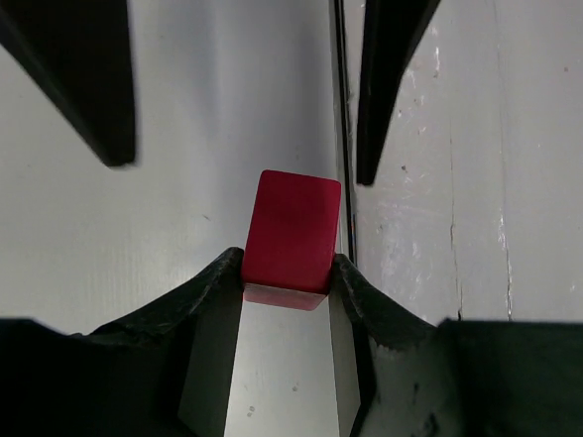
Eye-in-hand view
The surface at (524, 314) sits 0.362 m from the camera.
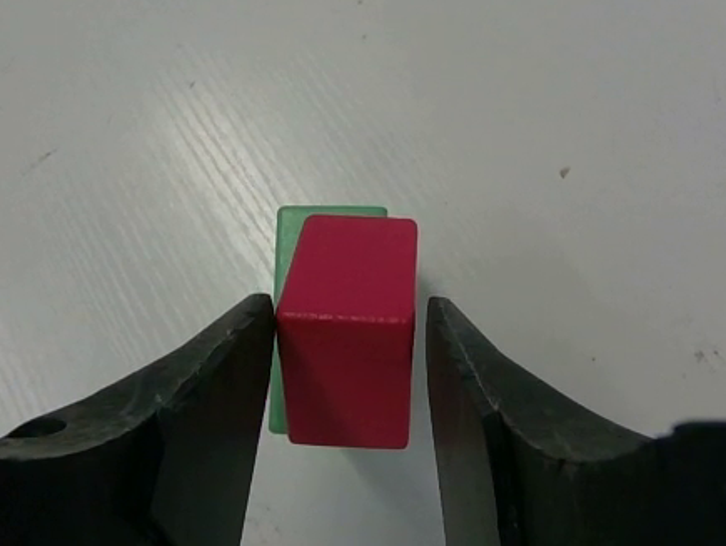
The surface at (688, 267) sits 0.240 m from the camera.
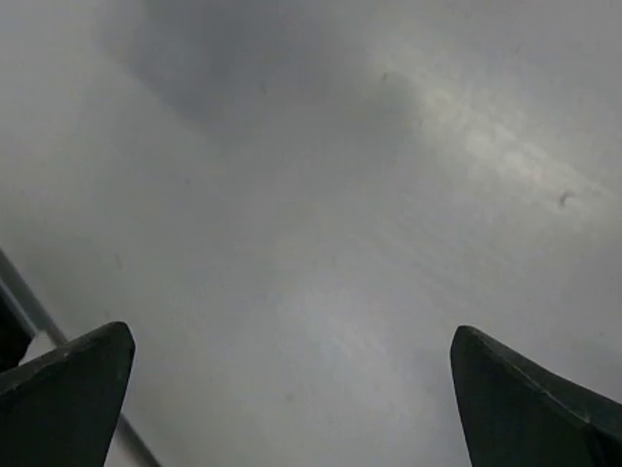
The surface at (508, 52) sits 0.258 m from the camera.
